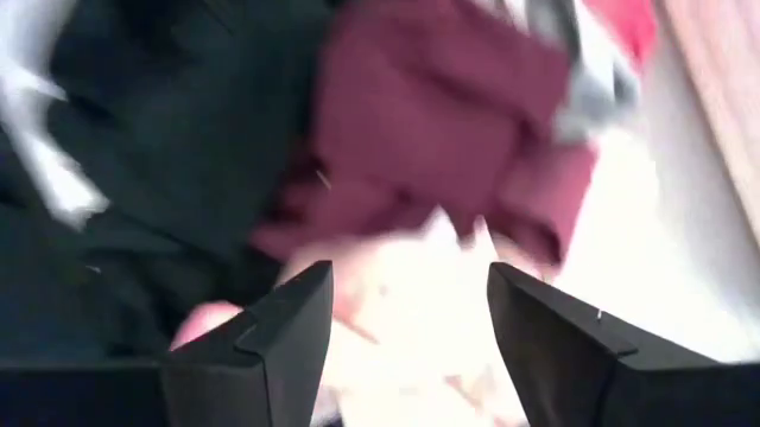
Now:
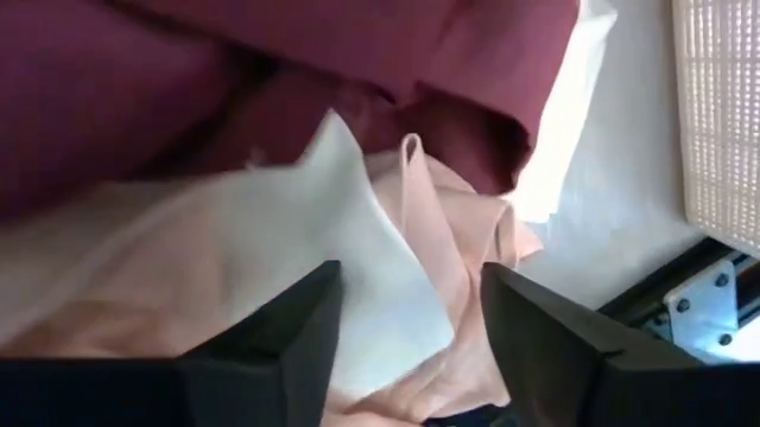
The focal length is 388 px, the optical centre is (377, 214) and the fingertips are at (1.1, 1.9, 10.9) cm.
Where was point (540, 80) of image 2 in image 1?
[572, 199]
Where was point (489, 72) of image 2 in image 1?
[538, 191]
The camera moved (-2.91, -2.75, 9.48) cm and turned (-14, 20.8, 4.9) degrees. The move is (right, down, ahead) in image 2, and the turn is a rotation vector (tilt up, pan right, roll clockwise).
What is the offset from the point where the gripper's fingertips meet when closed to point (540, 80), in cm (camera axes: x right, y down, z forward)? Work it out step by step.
Same point in image 1: (572, 199)
Lens distortion: small
With the camera's turn undone = (572, 199) rotated by (14, -20.8, -4.9) degrees = (415, 97)
Shift in x = 415 - 540 = -125 px
Pixels from centre = 415 - 377 = 38 px
Depth = (focal length × move right - pixels from centre × move ahead) / shift = (388 × (-2.91) - 38 × 9.48) / (-125) = (-1129.08 - 360.24) / (-125) = -1489.32 / (-125) = 11.9 cm
Right of the camera = (x - centre x) × depth / focal length = (540 - 377) × 11.9 / 388 = 5.0 cm
Down from the camera = (y - centre y) × depth / focal length = (80 - 214) × 11.9 / 388 = -4.1 cm
Offset = (right, down, depth) - fingertips = (5.0, -4.1, 11.9) - (1.1, 1.9, 10.9) = (3.9, -6.0, 1.0) cm
If I closed now, would that point be between the fingertips? no
